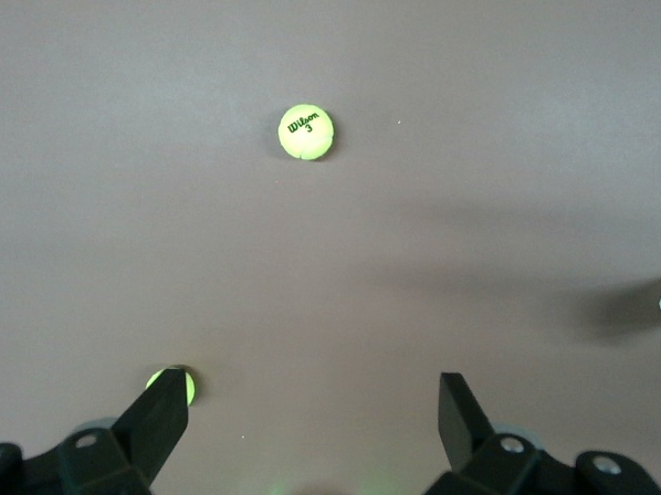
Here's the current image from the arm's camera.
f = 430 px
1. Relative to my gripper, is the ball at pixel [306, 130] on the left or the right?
Left for the ball at pixel [306, 130].
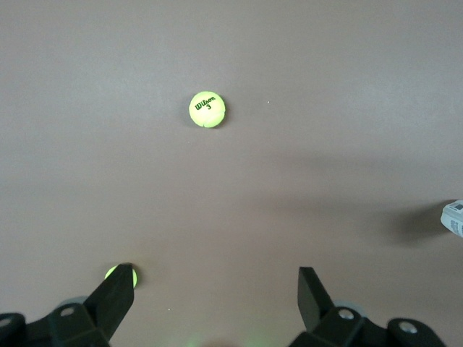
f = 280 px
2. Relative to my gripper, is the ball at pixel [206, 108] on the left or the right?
Left for the ball at pixel [206, 108].
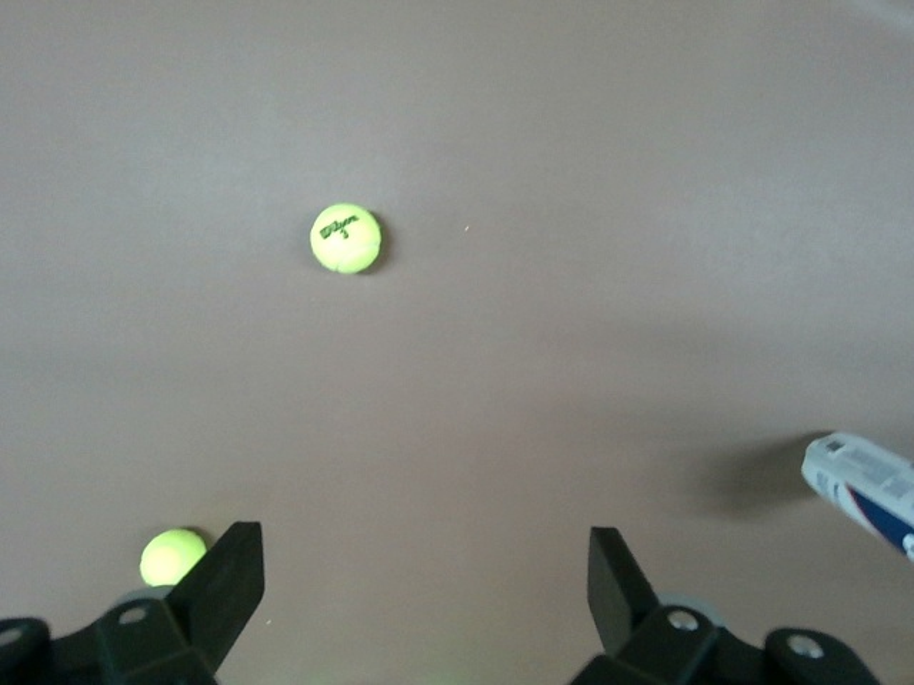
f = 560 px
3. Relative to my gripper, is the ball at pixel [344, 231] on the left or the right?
Left for the ball at pixel [344, 231].
